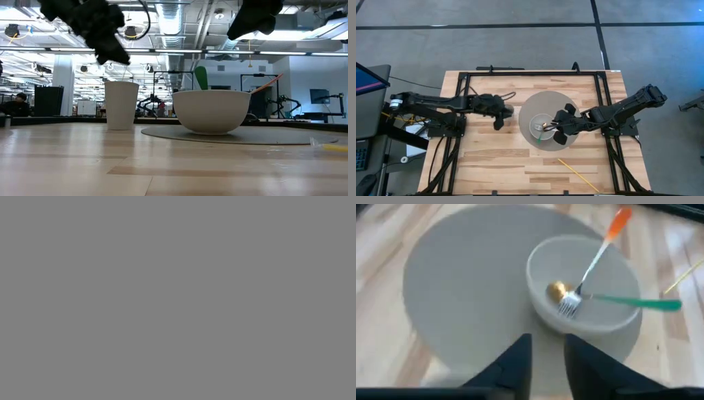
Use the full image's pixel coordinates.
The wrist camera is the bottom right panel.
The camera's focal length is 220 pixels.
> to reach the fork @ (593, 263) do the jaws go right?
yes
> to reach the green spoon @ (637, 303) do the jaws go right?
yes
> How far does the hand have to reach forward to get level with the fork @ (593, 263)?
22.6 cm
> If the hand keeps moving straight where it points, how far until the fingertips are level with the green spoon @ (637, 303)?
15.8 cm
